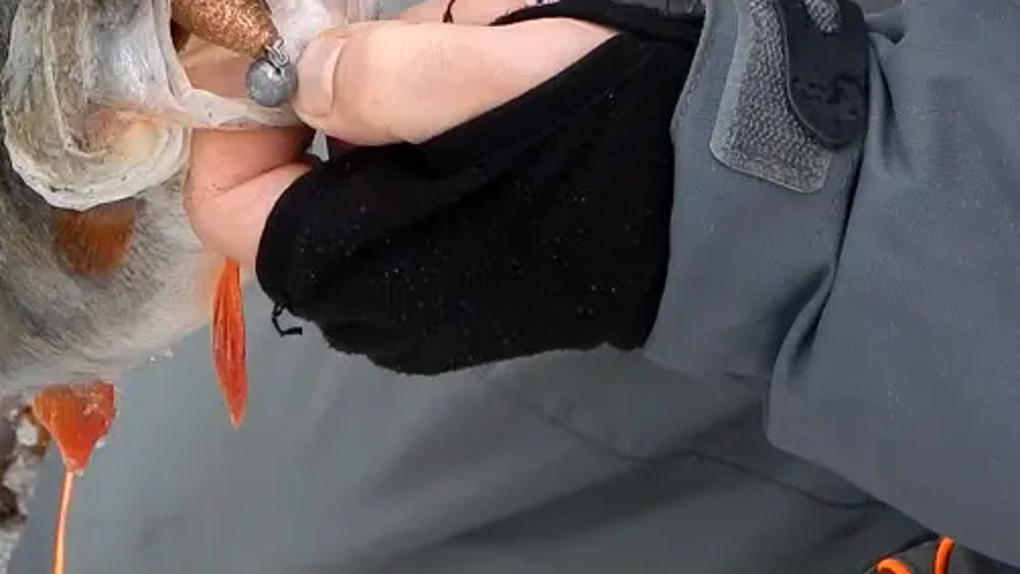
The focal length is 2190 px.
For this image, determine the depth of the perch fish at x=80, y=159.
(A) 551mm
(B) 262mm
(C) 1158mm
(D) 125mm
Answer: (A)
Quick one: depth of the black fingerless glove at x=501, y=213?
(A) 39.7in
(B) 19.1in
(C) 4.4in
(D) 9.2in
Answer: (B)
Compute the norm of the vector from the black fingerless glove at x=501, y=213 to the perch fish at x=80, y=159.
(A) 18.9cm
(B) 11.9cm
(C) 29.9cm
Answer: (B)
